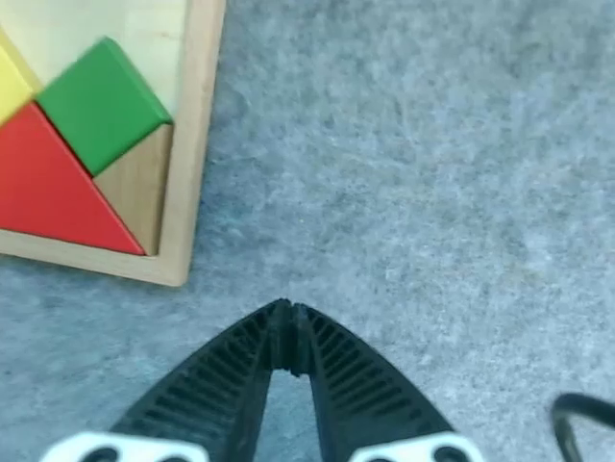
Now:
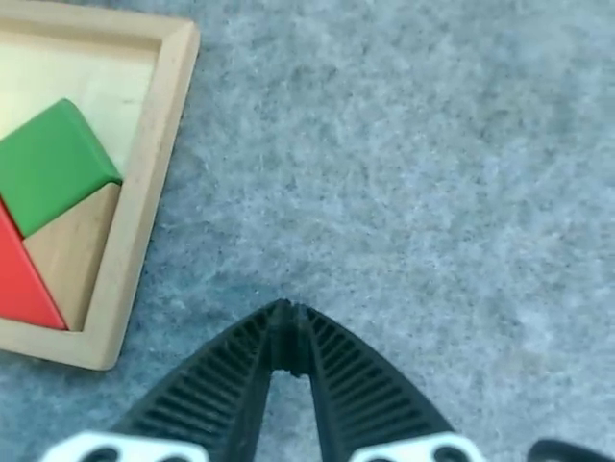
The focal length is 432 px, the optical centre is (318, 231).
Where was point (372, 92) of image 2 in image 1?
[407, 25]
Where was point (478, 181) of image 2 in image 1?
[503, 116]
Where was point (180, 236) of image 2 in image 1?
[229, 170]
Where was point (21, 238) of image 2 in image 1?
[90, 176]
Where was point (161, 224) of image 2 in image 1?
[211, 159]
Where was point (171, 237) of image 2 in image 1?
[221, 171]
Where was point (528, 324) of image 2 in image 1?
[532, 245]
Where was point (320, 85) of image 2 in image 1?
[354, 16]
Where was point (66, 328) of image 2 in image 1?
[144, 254]
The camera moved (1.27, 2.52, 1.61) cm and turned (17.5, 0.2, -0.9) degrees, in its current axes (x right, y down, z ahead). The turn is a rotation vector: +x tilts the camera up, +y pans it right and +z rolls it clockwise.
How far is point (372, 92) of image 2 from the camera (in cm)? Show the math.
In image 1: (407, 25)
Lens distortion: small
Without the rotation = (407, 25) rotated by (-17.5, -0.2, 0.9) degrees = (400, 172)
Parallax in y = 172 - 92 = 80 px
Pixels from centre = 172 - 231 = -59 px
Depth = (focal length · move down - pixels from centre · move ahead) / parallax = (432 · 2.52 - (-59) · 1.61) / 80 = (1088.64 - (-94.99)) / 80 = 1183.63 / 80 = 14.8 cm
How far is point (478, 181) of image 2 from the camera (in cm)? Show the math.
In image 1: (503, 116)
Lens distortion: small
Without the rotation = (503, 116) rotated by (-17.5, -0.2, 0.9) degrees = (496, 253)
Parallax in y = 253 - 181 = 72 px
Pixels from centre = 253 - 231 = 22 px
Depth = (focal length · move down - pixels from centre · move ahead) / parallax = (432 · 2.52 - 22 · 1.61) / 72 = (1088.64 - 35.42) / 72 = 1053.22 / 72 = 14.6 cm
